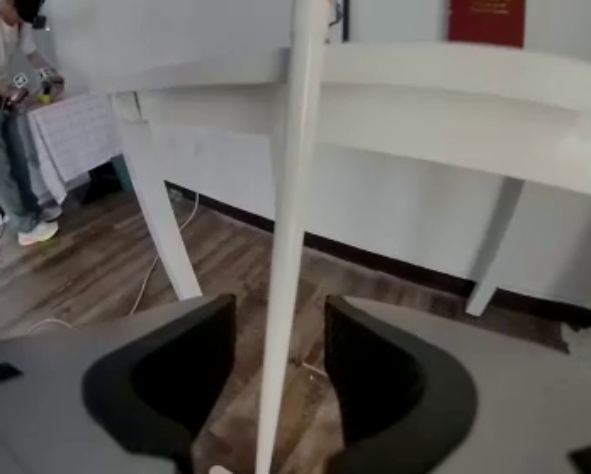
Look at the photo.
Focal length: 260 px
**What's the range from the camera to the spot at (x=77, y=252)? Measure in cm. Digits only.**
104.9

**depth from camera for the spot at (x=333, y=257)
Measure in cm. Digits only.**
102.9

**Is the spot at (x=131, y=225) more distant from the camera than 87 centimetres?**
Yes

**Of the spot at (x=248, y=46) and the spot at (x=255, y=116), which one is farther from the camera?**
spot at (x=248, y=46)

